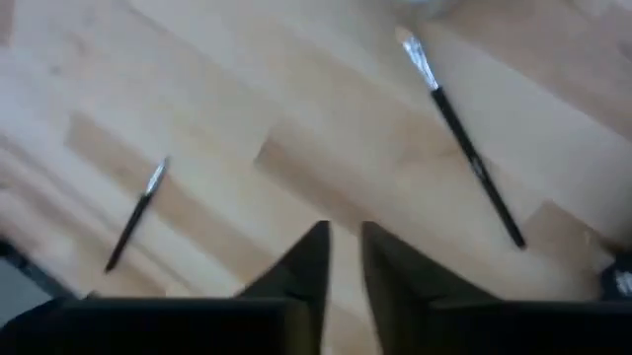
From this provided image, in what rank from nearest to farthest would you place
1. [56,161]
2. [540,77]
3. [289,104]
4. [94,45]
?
[540,77] → [289,104] → [94,45] → [56,161]

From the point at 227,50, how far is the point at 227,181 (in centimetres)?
8.9

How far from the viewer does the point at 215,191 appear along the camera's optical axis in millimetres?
238

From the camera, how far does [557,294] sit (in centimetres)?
18.7

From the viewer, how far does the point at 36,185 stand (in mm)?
292

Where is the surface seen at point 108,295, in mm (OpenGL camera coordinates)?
(-199, -111, -303)

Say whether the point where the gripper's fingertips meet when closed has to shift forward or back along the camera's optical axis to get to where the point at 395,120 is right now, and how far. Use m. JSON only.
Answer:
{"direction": "forward", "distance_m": 0.079}

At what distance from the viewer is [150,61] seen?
22.5 cm

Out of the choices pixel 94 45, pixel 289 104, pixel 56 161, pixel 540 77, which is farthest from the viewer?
pixel 56 161

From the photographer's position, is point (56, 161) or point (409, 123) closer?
point (409, 123)

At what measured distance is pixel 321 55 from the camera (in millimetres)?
191

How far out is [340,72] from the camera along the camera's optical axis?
19.0 centimetres

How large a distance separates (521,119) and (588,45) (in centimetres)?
4.3

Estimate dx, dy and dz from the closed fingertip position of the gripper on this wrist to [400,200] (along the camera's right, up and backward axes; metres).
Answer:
(0.042, 0.005, -0.091)

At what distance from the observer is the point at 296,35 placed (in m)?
0.192

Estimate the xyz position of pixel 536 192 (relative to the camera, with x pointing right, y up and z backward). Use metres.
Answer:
(0.122, -0.007, -0.177)

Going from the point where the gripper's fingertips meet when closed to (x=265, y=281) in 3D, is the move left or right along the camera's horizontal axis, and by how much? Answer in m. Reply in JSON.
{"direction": "left", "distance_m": 0.021}

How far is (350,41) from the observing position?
18.4 centimetres

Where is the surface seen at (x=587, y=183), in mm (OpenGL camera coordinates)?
(144, -2, -169)

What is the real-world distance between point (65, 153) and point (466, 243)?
320 millimetres

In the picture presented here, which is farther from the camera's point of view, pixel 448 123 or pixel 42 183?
pixel 42 183

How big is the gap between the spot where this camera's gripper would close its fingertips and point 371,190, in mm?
99

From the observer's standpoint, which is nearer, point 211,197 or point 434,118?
point 434,118

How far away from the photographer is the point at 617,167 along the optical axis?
163mm

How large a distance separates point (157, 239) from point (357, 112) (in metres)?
0.196

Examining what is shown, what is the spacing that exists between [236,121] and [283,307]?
19.7cm

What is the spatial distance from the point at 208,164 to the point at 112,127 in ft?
0.291
